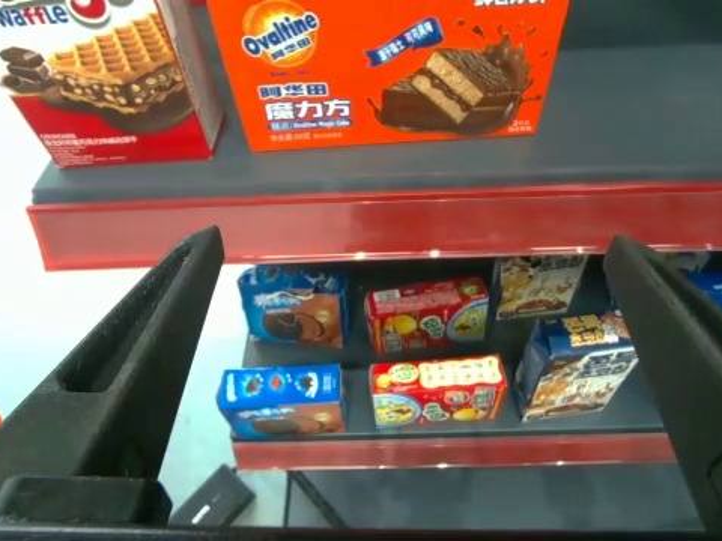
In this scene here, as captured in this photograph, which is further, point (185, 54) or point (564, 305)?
point (564, 305)

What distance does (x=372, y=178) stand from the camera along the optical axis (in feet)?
0.844

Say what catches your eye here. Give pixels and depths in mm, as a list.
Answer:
- orange cake box (390, 68): 238 mm

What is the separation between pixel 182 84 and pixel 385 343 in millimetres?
393

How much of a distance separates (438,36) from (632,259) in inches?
6.19

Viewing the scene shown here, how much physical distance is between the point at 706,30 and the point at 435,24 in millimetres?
230

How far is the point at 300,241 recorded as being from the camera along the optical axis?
0.274 m

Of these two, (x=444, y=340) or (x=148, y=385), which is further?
(x=444, y=340)

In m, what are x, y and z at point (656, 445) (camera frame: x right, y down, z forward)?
(0.317, 0.188, 0.513)

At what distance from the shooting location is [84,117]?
0.843ft

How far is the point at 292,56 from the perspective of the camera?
23.4 centimetres

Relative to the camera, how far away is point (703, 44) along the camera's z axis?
0.315 m

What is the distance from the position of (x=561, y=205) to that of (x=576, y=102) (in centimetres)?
7.4

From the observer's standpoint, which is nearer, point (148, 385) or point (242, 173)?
point (148, 385)

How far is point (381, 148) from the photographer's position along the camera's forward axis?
0.889ft

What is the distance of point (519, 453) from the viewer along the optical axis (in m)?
0.523

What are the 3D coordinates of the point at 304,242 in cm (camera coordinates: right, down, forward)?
(-3.1, -1.5, 27.4)

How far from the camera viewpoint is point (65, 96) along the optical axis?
248 mm
